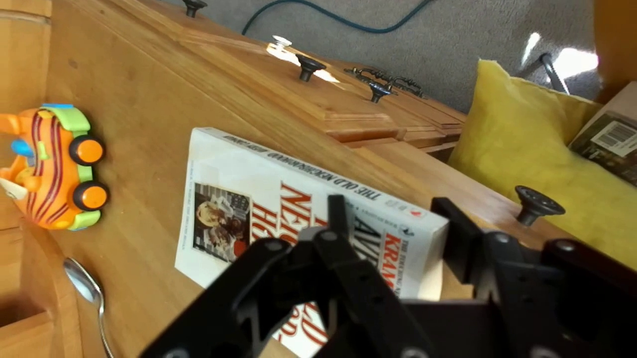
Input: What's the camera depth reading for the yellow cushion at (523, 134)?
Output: Looks like 37.9 cm.
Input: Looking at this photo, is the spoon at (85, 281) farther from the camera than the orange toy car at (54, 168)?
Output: yes
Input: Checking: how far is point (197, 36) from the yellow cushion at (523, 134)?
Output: Approximately 34.4 cm.
